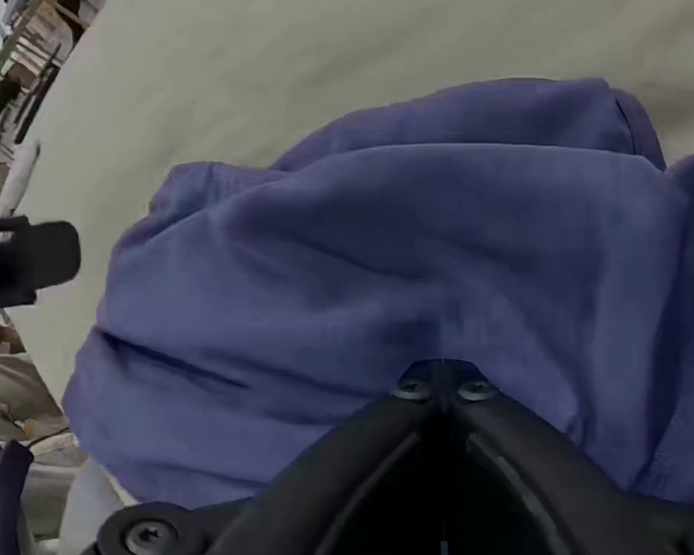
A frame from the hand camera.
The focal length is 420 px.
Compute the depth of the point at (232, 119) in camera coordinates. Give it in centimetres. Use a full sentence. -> The distance between the lens and the point at (232, 119) is 26.5 centimetres.
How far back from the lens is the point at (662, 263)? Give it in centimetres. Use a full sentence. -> The point at (662, 263) has a depth from the camera of 8.6 centimetres.
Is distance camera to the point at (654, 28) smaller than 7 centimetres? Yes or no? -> No.
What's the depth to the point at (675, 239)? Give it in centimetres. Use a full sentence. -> In this image, the depth of the point at (675, 239) is roughly 8.5 centimetres.
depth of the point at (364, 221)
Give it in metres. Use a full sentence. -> Along the camera's viewing axis, the point at (364, 221) is 0.126 metres out.
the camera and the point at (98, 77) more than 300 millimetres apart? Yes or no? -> Yes.
